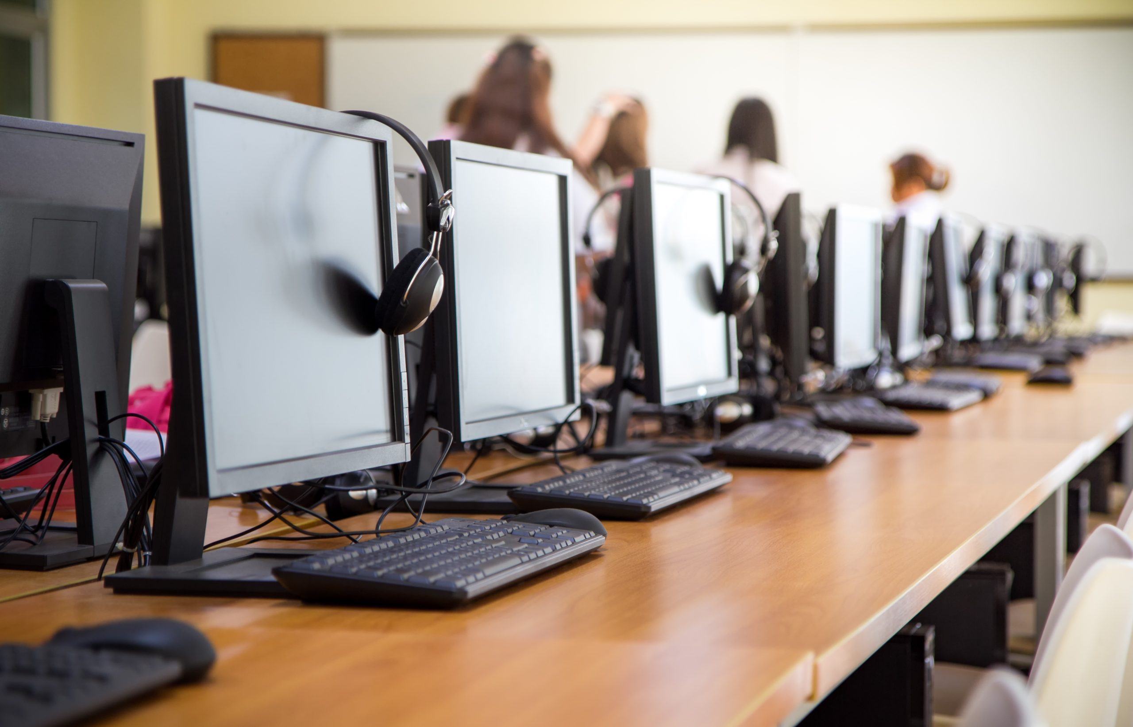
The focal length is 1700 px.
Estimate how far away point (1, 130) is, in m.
1.606
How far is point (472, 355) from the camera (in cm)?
180.0
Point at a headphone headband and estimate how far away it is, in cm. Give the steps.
Position in the image: (431, 175)
Endpoints: (383, 113), (449, 227)
Apparent size = √((449 − 383)² + (227 − 113)²) = 132 px
True size ≈ 12.5 cm
Depth = focal length × true size / apparent size = 1700 × 12.5 / 132 = 161.0 cm
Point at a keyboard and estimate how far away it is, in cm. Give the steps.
Position in the image: (435, 563)
Endpoints: (281, 583), (605, 540)
Apparent size = √((605 − 281)² + (583 − 540)²) = 327 px
True size ≈ 27.4 cm
Depth = focal length × true size / apparent size = 1700 × 27.4 / 327 = 142.4 cm
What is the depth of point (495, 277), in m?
1.859
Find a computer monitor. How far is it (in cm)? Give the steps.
Position in the image: (271, 314)
Endpoints: (244, 590), (284, 101)
Apparent size = √((284 − 244)² + (590 − 101)²) = 491 px
True size ≈ 41.9 cm
Depth = focal length × true size / apparent size = 1700 × 41.9 / 491 = 145.1 cm
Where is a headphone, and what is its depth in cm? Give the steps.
Position in the image: (416, 263)
Endpoints: (409, 331), (416, 136)
Apparent size = √((416 − 409)² + (331 − 136)²) = 195 px
True size ≈ 17.8 cm
Depth = focal length × true size / apparent size = 1700 × 17.8 / 195 = 155.2 cm
